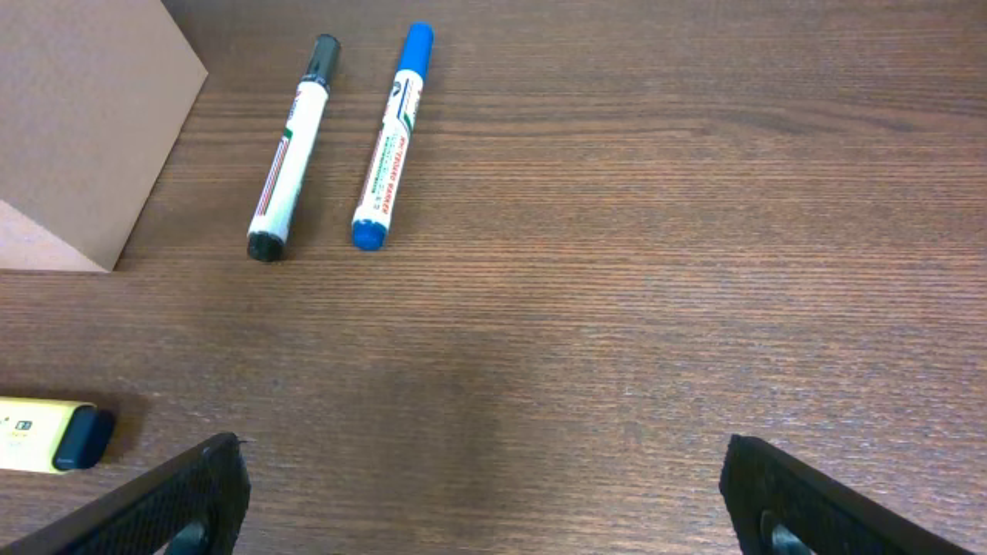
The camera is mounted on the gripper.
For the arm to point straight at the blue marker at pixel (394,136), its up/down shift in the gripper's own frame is three centimetres up.
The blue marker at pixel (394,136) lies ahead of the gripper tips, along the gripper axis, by seventeen centimetres.
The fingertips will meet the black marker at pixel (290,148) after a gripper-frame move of ten centimetres left, three centimetres up and seventeen centimetres forward.
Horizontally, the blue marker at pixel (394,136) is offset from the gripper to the left.
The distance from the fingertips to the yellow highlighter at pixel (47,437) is nineteen centimetres.
